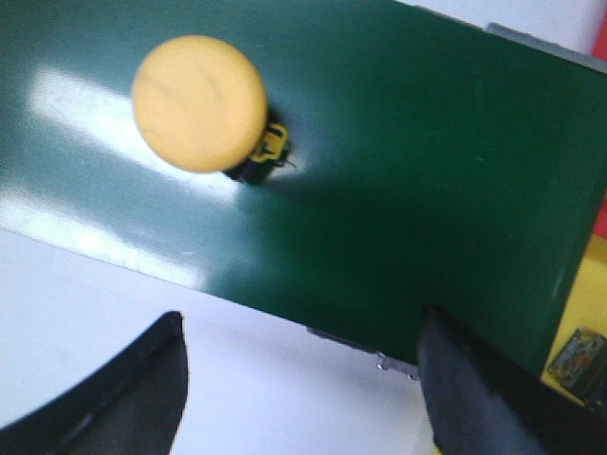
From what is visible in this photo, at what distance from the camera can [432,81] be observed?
0.21 m

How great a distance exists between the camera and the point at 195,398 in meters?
0.28

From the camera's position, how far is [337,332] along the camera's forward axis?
0.21 meters

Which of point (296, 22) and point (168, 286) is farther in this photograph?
point (168, 286)

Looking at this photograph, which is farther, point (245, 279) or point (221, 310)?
point (221, 310)

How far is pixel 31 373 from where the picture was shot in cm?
27.8

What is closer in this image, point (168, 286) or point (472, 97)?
point (472, 97)

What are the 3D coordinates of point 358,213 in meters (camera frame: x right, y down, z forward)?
(0.026, -0.001, 0.210)

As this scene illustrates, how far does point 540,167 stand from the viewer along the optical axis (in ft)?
0.69

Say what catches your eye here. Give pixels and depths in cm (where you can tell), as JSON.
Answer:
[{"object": "yellow tray", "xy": [587, 295], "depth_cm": 28.3}, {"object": "yellow button", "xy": [197, 103], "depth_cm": 14.0}, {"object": "red tray", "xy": [602, 216]}, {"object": "belt", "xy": [398, 190], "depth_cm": 21.0}]

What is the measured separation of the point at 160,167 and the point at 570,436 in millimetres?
180

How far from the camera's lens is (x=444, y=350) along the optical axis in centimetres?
9.7

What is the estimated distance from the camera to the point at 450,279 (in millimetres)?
213

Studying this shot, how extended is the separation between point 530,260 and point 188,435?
8.54 inches

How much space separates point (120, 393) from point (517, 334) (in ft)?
0.62

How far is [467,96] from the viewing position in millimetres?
208

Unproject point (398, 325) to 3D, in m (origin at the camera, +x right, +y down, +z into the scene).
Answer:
(0.045, 0.050, 0.213)

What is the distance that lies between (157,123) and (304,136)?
8.1 cm
